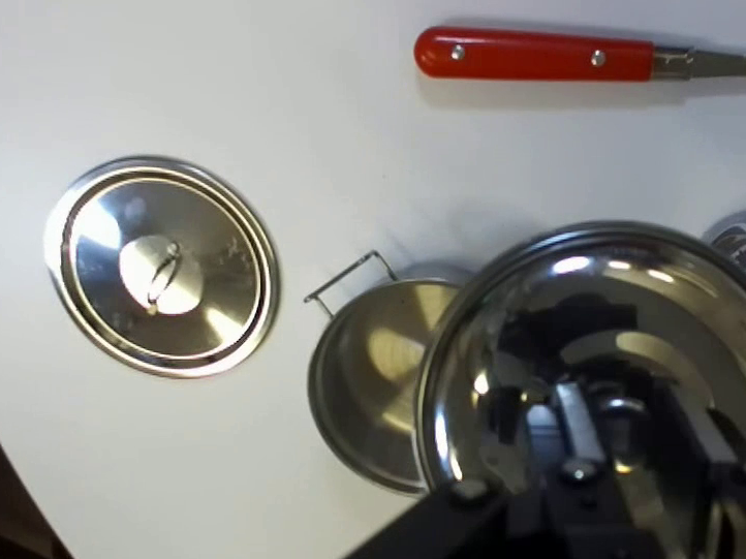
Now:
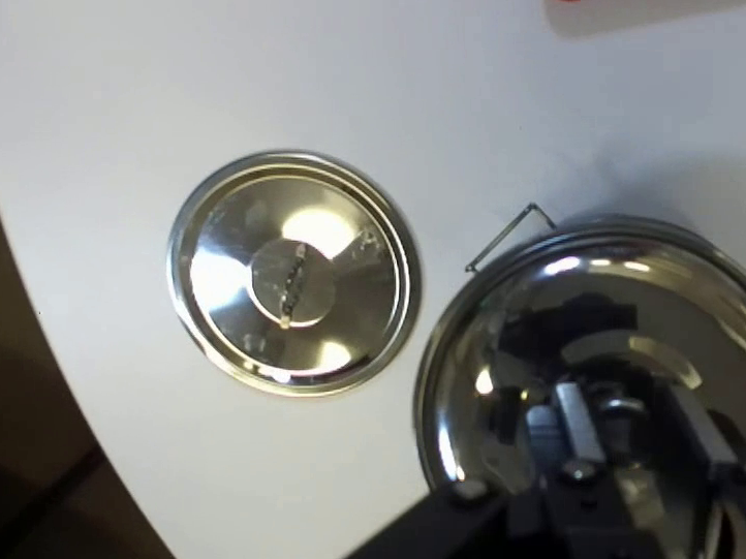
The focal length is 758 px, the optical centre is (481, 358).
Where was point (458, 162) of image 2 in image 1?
[325, 196]
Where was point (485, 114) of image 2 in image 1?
[353, 158]
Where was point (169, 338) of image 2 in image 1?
[47, 307]
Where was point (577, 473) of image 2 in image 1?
on the gripper
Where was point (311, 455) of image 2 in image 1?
[168, 427]
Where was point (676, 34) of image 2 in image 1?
[529, 121]
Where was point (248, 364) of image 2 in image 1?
[118, 341]
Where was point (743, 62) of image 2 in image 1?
[586, 156]
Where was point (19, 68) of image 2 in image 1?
out of view
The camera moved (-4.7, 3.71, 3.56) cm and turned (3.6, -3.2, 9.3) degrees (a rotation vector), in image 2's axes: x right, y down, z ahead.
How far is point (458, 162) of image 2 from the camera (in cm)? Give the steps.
Match in image 1: (325, 196)
Lens distortion: small
Corrected for the turn = (325, 196) rotated by (-3.6, 3.2, -9.3) degrees = (350, 270)
Shift in x = 350 − 458 = -108 px
Pixels from centre = 350 − 481 = -131 px
Depth = (focal length × move right − pixels from centre × move ahead) ÷ shift = (758 × (-4.7) − (-131) × 3.56) ÷ (-108) = (-3562.6 − (-466.36)) ÷ (-108) = -3096.24 ÷ (-108) = 28.7 cm
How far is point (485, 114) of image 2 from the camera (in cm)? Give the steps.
Match in image 1: (353, 158)
Lens distortion: small
Corrected for the turn = (353, 158) rotated by (-3.6, 3.2, -9.3) degrees = (371, 229)
Shift in y = 229 − 114 = 115 px
Pixels from centre = 229 − 358 = -129 px
Depth = (focal length × move down − pixels from centre × move ahead) ÷ shift = (758 × 3.71 − (-129) × 3.56) ÷ 115 = (2812.18 − (-459.24)) ÷ 115 = 3271.42 ÷ 115 = 28.4 cm
